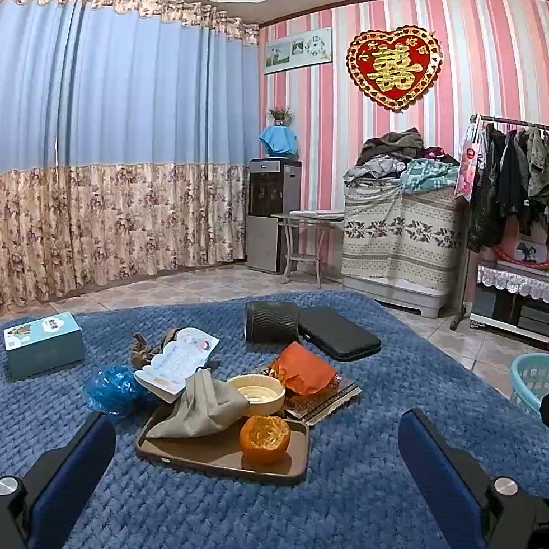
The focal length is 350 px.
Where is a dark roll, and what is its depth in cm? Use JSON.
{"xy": [268, 321], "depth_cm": 47.1}
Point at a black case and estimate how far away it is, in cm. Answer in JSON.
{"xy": [333, 333], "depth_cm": 49.5}
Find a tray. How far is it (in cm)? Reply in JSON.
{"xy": [215, 455], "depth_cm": 28.0}
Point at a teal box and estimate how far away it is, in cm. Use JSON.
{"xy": [45, 343], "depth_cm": 38.5}
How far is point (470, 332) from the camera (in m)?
1.838
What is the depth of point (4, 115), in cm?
151.6
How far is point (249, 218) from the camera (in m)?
3.117
